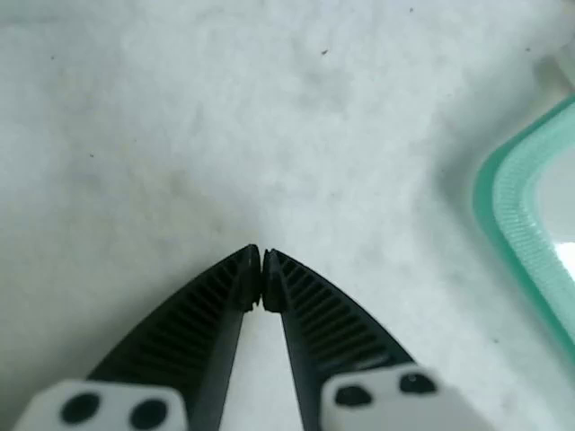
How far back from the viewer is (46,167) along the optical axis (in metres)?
0.147

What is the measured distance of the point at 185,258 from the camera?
15.5 centimetres

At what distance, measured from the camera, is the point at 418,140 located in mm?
167

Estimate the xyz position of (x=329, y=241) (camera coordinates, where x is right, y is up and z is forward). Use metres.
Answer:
(0.013, -0.010, 0.161)

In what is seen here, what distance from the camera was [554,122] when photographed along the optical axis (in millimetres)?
164

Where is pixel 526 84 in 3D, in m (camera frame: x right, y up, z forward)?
(0.097, 0.055, 0.171)

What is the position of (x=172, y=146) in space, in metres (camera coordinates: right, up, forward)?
(-0.047, 0.026, 0.153)

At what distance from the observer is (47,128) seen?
0.148 m

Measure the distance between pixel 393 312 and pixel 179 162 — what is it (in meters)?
0.102

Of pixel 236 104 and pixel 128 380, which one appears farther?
pixel 236 104

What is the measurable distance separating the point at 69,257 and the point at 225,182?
2.50 inches

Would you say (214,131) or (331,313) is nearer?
(331,313)

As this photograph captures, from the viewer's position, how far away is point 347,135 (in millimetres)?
165

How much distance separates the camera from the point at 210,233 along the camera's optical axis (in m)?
0.156

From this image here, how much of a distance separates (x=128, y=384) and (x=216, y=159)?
0.311 ft

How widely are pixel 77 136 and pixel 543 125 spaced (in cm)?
18.0

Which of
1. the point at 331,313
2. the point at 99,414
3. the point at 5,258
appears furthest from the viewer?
the point at 5,258

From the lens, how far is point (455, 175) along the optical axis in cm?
16.7

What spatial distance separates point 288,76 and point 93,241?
9.9cm

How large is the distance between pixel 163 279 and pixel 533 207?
0.149 metres

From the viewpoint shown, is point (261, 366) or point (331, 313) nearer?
point (331, 313)

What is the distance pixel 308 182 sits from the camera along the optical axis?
0.162 m

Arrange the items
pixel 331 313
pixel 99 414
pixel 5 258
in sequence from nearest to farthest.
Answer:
pixel 99 414, pixel 331 313, pixel 5 258
